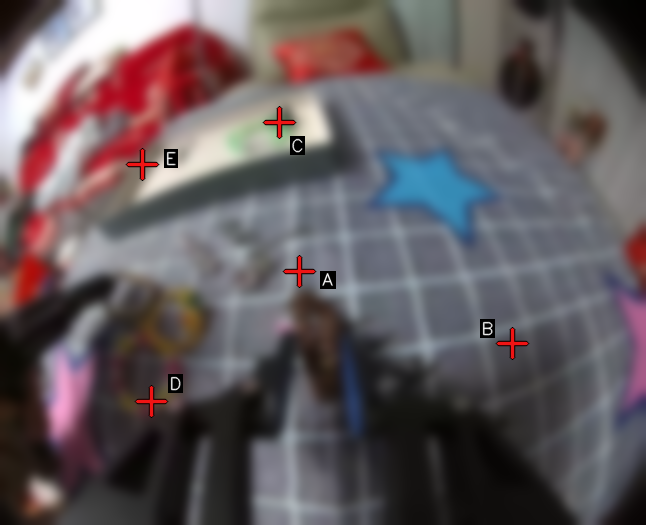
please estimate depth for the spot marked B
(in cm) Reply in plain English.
Looks like 11.6 cm.

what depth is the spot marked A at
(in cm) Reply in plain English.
I'd estimate 16.8 cm.

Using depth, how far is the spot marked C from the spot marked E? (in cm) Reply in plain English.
Estimated: 23.6 cm.

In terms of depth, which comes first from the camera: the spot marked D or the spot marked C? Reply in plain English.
The spot marked D sits closer.

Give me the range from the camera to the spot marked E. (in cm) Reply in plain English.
I'd say 30.0 cm.

